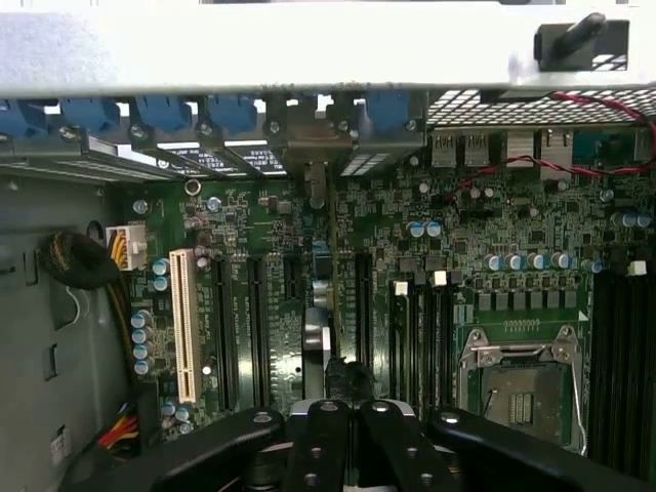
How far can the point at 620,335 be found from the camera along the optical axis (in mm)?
242

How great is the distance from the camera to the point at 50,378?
174mm

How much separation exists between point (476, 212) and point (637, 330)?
4.96 inches

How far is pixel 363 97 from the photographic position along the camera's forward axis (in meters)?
0.115

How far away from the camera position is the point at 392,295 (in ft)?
0.774

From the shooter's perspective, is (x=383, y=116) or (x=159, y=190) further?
(x=159, y=190)

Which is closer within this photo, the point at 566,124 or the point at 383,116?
the point at 383,116

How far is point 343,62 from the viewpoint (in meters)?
0.079

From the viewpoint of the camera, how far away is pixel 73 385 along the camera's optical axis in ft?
0.621

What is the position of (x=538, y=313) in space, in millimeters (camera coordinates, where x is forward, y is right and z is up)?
(241, 127, -37)

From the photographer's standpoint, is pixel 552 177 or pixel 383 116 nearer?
pixel 383 116

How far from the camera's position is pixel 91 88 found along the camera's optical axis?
0.256 feet

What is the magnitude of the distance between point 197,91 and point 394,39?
0.040 metres

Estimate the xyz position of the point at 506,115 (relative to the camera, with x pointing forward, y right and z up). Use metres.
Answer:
(0.172, 0.077, 0.058)

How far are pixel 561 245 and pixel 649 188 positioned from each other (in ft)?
0.205

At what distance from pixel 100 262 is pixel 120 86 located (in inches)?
5.31

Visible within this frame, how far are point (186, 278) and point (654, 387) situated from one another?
0.945 ft

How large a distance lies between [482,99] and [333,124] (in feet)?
0.137

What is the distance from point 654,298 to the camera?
24.0cm

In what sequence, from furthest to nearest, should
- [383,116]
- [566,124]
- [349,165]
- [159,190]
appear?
[159,190]
[566,124]
[349,165]
[383,116]

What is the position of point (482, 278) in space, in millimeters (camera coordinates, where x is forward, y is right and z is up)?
(237, 91, -16)

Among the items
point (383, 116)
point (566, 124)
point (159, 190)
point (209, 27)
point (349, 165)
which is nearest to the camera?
point (209, 27)

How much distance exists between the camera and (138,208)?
227 mm
